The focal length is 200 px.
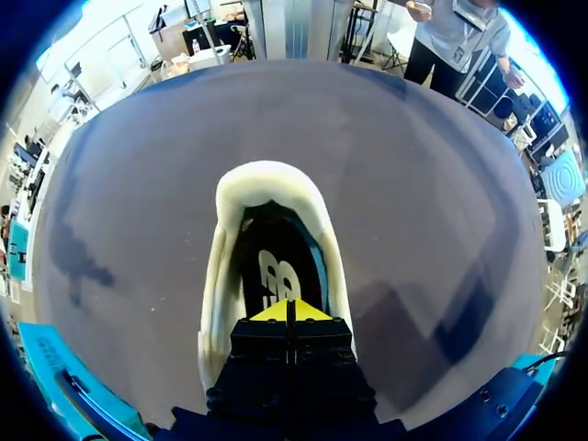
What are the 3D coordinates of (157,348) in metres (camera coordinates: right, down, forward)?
(-0.151, 0.138, 0.145)

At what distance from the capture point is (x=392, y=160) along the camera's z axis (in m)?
0.212

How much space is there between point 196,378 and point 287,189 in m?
0.211

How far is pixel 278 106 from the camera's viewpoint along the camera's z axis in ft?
0.780

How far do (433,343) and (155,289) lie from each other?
12.43 inches

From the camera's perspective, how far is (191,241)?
7.15 inches

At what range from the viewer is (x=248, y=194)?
7.5cm

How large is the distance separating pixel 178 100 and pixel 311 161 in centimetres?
28.0

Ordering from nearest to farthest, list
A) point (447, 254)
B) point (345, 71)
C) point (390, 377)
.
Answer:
point (390, 377) < point (447, 254) < point (345, 71)

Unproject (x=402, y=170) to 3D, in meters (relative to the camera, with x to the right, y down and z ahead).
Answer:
(0.138, -0.068, 0.208)

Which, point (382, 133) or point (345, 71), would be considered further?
point (345, 71)

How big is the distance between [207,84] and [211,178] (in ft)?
0.751

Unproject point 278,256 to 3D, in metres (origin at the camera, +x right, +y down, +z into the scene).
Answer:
(-0.007, 0.017, 0.101)

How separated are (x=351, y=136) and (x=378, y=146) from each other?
3.8 cm

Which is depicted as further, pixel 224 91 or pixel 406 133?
pixel 224 91

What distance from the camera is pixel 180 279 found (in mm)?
170

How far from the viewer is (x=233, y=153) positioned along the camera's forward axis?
21.3 cm

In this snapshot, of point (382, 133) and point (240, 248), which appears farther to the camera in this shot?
point (382, 133)

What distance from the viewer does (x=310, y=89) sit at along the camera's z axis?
25.1 cm

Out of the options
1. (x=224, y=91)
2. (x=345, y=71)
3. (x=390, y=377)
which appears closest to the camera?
(x=390, y=377)

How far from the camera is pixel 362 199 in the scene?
0.195 meters

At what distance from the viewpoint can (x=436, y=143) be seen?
0.744 feet

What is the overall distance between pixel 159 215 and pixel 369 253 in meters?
0.236
